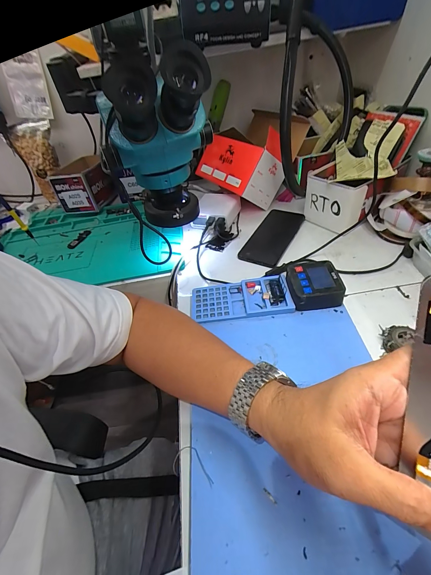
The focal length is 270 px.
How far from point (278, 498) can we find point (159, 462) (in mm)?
251

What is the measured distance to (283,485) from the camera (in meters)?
0.250

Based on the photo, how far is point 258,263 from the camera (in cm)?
47.4

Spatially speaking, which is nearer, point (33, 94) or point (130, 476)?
point (130, 476)

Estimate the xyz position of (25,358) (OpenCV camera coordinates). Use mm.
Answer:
(-162, 60, 229)

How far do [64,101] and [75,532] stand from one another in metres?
0.715

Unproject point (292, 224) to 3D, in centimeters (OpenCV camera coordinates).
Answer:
(15.6, -12.6, 54.3)

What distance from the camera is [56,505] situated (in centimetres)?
30.9

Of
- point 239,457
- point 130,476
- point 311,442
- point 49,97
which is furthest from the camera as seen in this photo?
point 49,97

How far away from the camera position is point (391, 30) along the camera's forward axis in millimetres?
534

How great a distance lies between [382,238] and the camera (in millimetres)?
483

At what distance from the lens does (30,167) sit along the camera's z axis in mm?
717

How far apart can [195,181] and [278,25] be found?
36.6 cm

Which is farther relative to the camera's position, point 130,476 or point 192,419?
point 130,476

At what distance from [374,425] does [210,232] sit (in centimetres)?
44.5

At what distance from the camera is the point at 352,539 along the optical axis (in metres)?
0.221

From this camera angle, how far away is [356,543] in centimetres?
21.9

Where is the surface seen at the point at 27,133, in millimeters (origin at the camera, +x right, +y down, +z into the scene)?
(-485, -398, 696)

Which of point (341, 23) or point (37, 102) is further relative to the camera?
point (37, 102)

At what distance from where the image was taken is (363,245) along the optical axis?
48.3 centimetres

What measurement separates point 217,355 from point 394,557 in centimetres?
20.8

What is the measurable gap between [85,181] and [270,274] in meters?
0.502

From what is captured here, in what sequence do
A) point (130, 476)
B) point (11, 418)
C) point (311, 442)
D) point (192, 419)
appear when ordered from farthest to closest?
1. point (130, 476)
2. point (192, 419)
3. point (11, 418)
4. point (311, 442)
